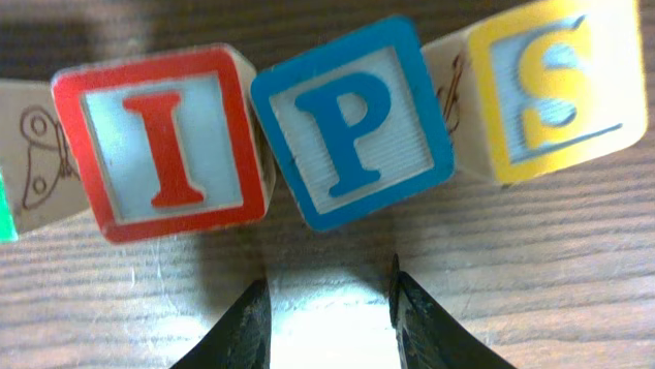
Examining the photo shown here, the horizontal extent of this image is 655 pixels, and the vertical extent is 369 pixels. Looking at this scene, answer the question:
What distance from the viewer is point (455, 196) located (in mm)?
95

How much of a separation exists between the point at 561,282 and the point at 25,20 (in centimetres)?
16.0

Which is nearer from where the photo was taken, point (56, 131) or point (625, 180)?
point (56, 131)

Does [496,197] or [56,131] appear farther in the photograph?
[496,197]

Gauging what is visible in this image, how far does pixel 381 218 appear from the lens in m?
0.10

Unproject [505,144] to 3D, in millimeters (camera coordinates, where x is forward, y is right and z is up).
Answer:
(61, 32, 7)

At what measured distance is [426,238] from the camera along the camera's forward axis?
97 mm

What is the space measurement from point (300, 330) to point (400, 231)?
0.04 metres

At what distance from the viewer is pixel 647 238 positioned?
0.10 metres

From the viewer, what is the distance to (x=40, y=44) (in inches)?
3.02

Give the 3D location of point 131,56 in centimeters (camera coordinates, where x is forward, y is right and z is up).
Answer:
(7.9, -4.7, 3.1)

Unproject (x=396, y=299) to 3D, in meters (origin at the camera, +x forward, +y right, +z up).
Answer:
(0.087, 0.018, -0.030)

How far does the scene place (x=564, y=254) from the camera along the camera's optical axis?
0.334 feet

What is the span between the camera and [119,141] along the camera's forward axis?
55 millimetres

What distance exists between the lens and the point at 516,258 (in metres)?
0.10

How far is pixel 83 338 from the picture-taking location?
0.10 meters

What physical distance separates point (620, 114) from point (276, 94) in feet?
0.20

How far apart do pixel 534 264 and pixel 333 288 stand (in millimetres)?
62

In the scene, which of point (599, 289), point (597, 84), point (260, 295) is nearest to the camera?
point (597, 84)

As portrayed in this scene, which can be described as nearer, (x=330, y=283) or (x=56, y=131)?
(x=56, y=131)

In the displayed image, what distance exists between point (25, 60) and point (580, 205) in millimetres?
151

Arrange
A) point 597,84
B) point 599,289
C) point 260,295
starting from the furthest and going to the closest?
point 599,289 → point 260,295 → point 597,84

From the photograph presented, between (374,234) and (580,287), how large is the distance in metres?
0.07
